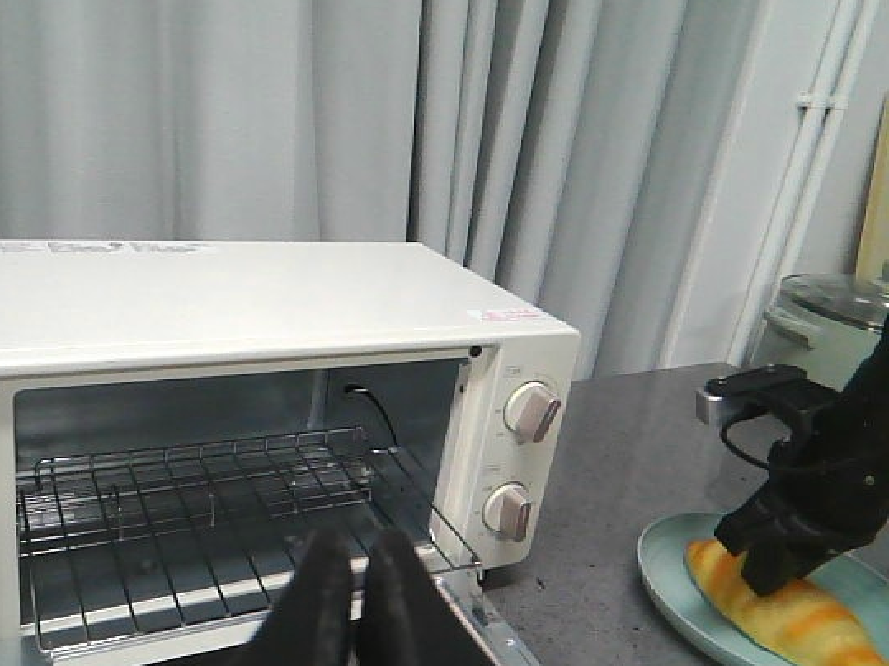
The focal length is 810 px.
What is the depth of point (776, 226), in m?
1.05
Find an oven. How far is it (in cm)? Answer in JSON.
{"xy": [172, 408], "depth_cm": 62.7}
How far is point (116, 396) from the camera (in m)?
0.60
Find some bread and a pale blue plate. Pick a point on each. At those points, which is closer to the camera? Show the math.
Bread: at (799, 622), depth ~ 53.9 cm
Pale blue plate: at (846, 576), depth ~ 62.4 cm
Comparison: 53.9 < 62.4
Closer to the camera: bread
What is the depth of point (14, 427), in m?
0.38
